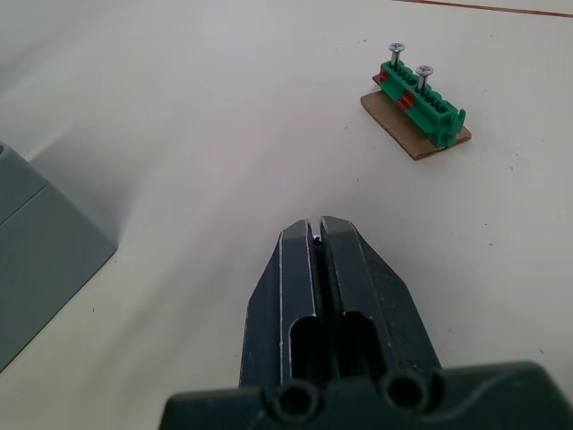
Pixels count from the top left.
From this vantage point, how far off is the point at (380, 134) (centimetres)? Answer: 15.0
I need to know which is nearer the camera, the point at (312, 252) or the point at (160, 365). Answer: point at (312, 252)
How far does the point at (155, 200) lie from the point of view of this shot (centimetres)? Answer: 14.4
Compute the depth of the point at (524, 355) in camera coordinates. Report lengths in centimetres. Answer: 9.1
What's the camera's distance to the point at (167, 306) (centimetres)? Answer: 11.7
